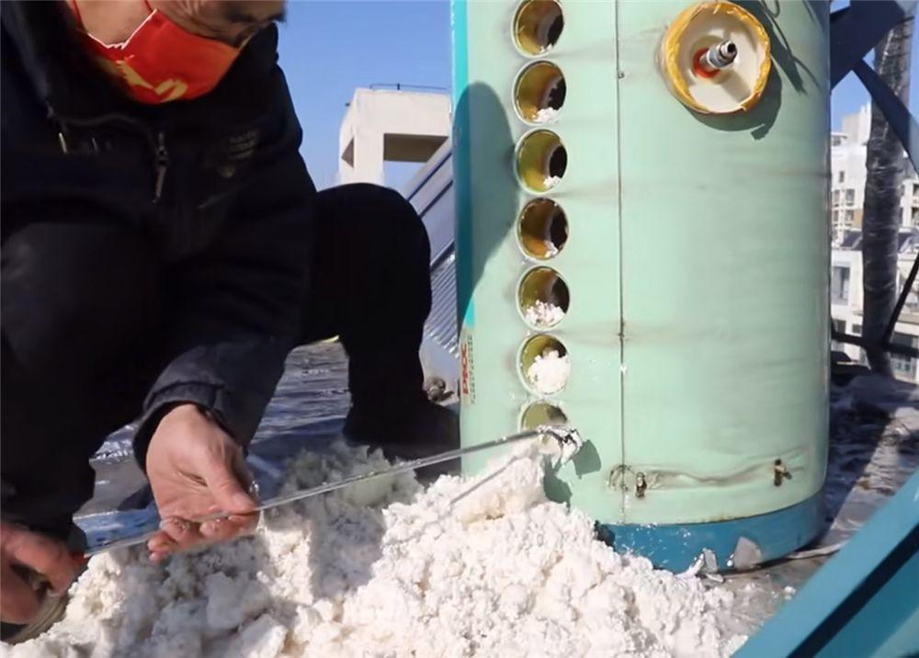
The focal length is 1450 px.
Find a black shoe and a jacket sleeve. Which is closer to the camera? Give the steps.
Black shoe: at (405, 431), depth ≈ 186.5 cm
Jacket sleeve: at (242, 299), depth ≈ 149.3 cm
Comparison: 149.3 < 186.5
Closer to the camera: jacket sleeve
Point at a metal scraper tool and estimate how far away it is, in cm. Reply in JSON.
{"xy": [555, 432], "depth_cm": 155.8}
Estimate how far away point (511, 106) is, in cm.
156.7
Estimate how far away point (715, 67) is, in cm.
147.7
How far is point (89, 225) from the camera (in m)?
1.382
